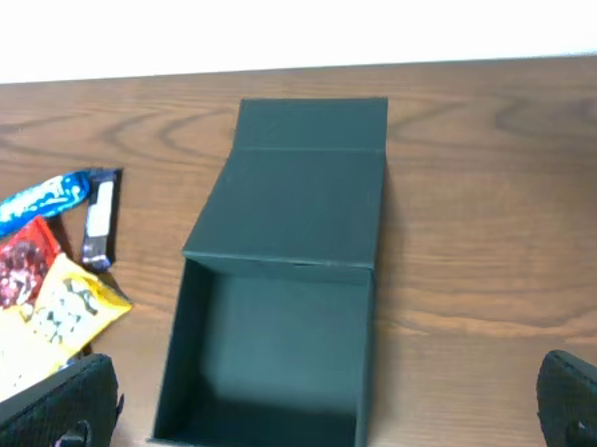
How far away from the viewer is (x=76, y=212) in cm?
60.4

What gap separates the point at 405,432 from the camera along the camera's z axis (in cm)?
43.4

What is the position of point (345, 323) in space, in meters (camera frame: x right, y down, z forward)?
(0.053, 0.111, 0.479)

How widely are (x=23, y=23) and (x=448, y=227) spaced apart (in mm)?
630

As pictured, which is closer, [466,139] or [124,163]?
[466,139]

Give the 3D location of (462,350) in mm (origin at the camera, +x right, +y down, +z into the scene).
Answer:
(173, 134, 446)

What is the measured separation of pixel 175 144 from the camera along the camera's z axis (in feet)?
1.994

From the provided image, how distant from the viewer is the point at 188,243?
466 millimetres

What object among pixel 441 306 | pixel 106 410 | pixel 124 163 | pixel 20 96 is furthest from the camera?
pixel 20 96

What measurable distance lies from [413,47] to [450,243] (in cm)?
26.5

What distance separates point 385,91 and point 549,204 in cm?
24.5

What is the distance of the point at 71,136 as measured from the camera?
652 millimetres

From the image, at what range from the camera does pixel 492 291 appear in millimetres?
458

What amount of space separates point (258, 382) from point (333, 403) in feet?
0.281

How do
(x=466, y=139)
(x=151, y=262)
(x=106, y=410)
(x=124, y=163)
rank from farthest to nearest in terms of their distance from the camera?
1. (x=124, y=163)
2. (x=151, y=262)
3. (x=466, y=139)
4. (x=106, y=410)

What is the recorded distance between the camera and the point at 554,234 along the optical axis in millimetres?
462

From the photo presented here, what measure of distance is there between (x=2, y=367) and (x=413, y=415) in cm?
46.1

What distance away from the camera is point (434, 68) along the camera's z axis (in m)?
0.560

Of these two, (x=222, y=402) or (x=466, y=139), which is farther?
(x=466, y=139)

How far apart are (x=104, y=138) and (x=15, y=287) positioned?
0.233 metres

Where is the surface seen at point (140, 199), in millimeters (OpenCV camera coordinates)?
(-209, -32, 590)

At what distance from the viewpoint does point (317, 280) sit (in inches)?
19.32
